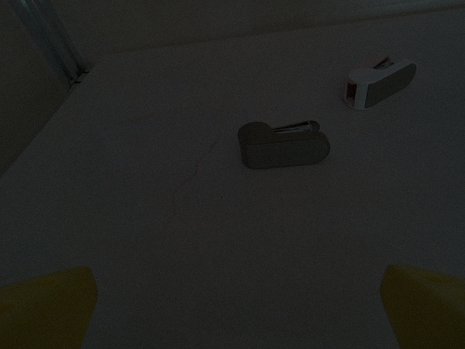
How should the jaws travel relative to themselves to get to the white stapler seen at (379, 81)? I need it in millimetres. Your fingertips get to the white stapler seen at (379, 81) if you move the hand 119 mm to the right, 39 mm up and 178 mm forward.
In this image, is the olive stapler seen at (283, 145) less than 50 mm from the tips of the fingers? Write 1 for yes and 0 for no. 0
